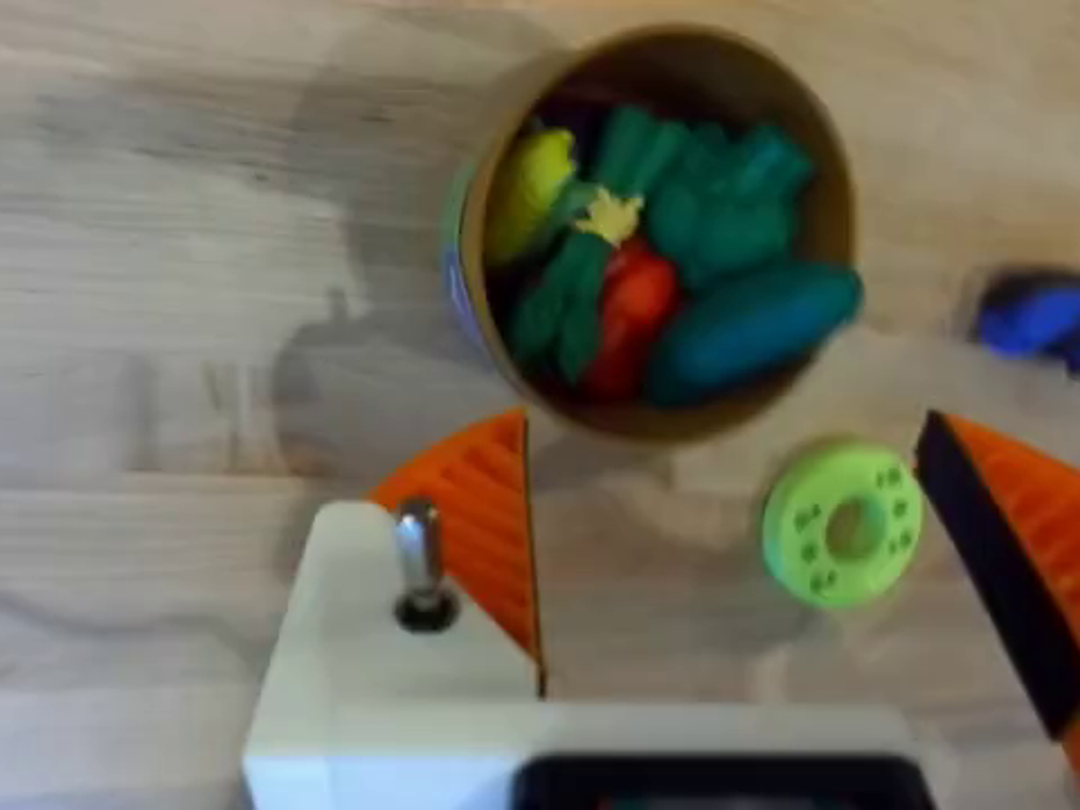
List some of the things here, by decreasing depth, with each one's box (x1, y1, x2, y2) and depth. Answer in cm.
lime green ring: [760, 441, 925, 610], 40.9 cm
red toy vegetable: [580, 238, 680, 400], 29.7 cm
green toy vegetable: [644, 263, 862, 407], 27.5 cm
green toy vegetable: [646, 124, 814, 292], 27.5 cm
green toy vegetable: [508, 106, 688, 385], 27.5 cm
brown cardboard container: [452, 25, 855, 443], 27.2 cm
yellow toy vegetable: [484, 128, 578, 270], 25.3 cm

